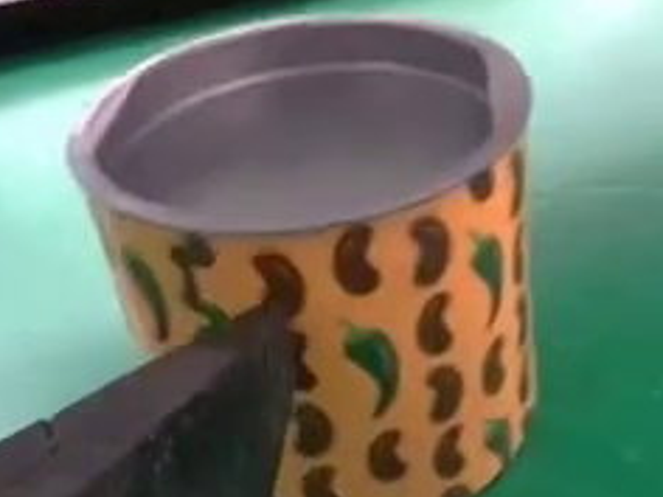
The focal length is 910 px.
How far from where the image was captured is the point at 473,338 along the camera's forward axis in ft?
0.390

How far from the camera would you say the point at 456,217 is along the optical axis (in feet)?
0.350

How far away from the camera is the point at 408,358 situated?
11.4cm

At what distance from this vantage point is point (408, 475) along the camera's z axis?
4.96 inches

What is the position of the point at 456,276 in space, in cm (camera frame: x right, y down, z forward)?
(1.5, 0.3, 11.1)

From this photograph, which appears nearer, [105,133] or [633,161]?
[105,133]

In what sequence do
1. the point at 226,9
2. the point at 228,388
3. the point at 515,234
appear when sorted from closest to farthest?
the point at 228,388 → the point at 515,234 → the point at 226,9

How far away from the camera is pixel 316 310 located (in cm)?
10.8

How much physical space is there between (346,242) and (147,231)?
0.023 m

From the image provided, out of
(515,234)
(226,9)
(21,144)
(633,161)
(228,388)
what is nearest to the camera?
(228,388)

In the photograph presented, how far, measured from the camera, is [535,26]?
28.0 centimetres

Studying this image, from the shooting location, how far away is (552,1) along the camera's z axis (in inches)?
11.68

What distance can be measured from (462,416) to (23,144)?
16.6cm

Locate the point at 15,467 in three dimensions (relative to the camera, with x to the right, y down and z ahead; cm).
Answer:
(-2.2, 1.6, 7.2)

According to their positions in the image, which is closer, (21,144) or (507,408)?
(507,408)

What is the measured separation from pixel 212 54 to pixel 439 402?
6.2 centimetres

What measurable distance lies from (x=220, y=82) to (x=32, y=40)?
19.1 cm

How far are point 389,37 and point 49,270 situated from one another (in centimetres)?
9.5

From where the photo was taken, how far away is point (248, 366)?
9.3 cm

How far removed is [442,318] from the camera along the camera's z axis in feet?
0.372

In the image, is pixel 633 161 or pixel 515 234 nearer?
pixel 515 234

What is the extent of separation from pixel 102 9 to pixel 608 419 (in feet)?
0.773

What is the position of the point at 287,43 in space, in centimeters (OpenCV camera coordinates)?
(-0.6, -3.2, 14.4)
